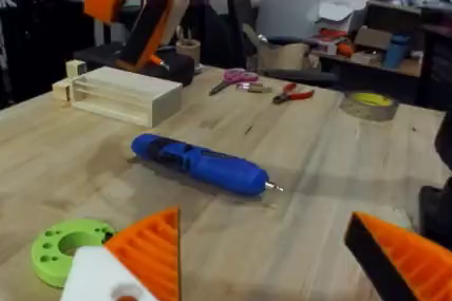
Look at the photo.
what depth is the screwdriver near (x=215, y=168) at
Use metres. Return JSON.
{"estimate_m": 0.505}

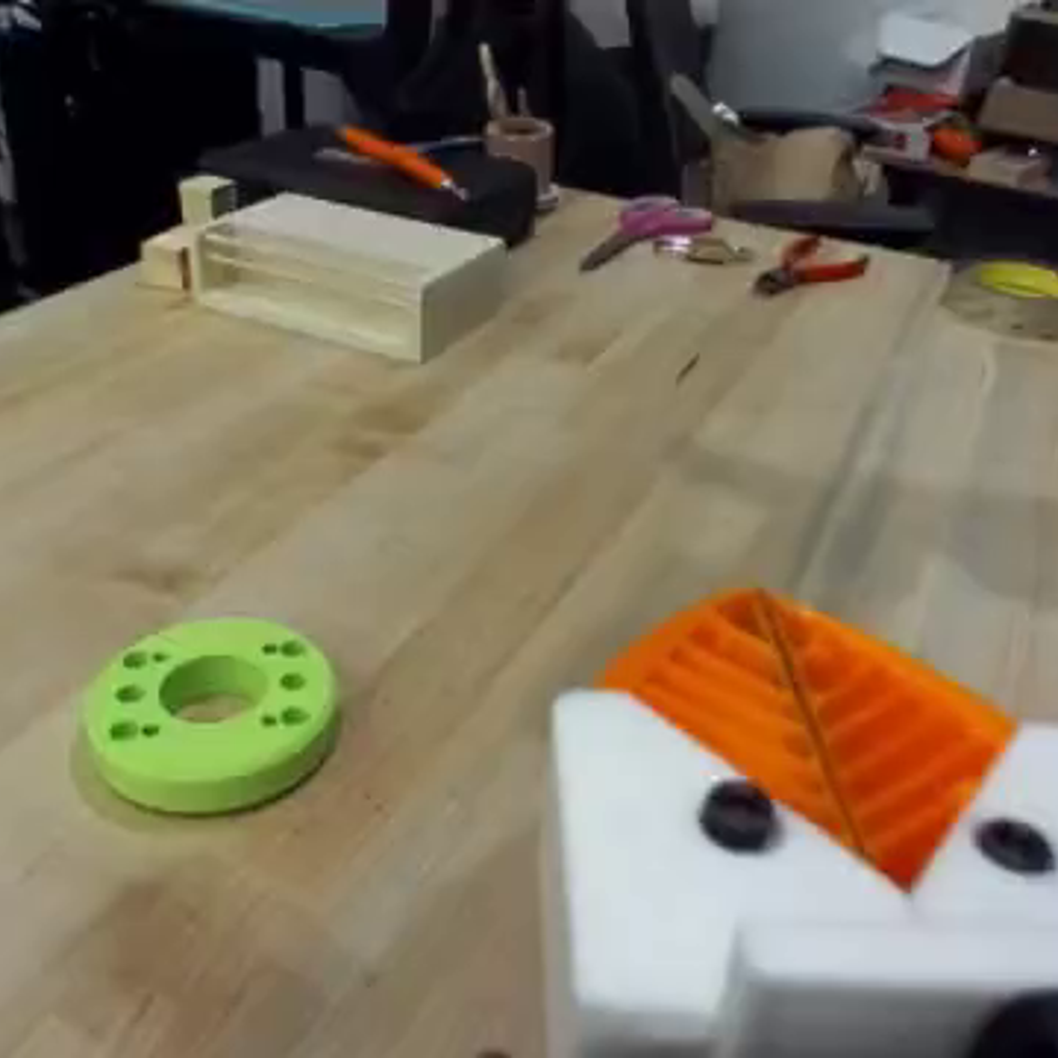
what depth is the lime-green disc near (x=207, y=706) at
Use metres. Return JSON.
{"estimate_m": 0.401}

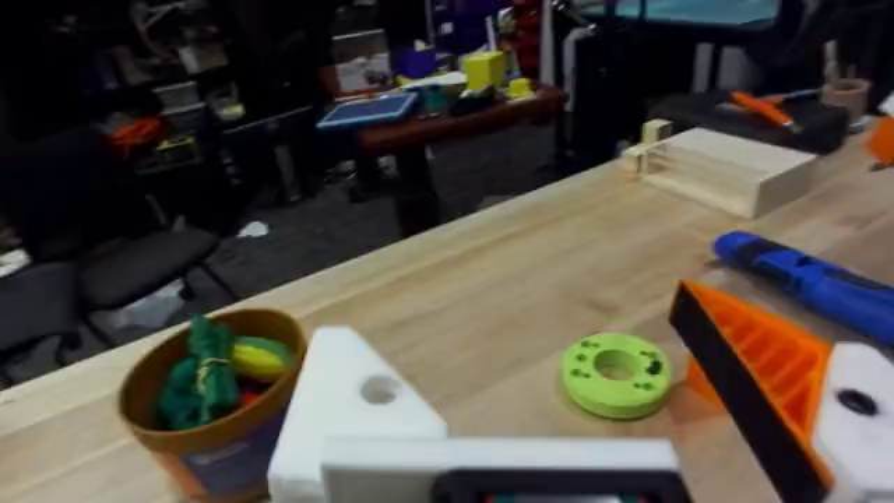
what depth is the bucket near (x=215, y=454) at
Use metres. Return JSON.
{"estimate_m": 0.355}

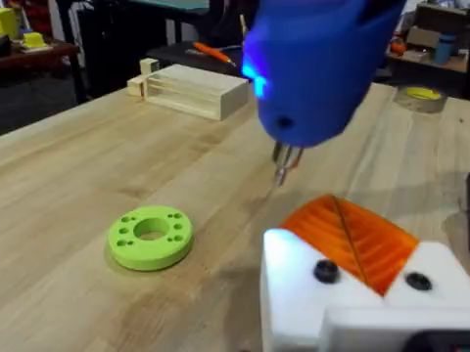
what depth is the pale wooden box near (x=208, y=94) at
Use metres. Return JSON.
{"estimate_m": 0.683}

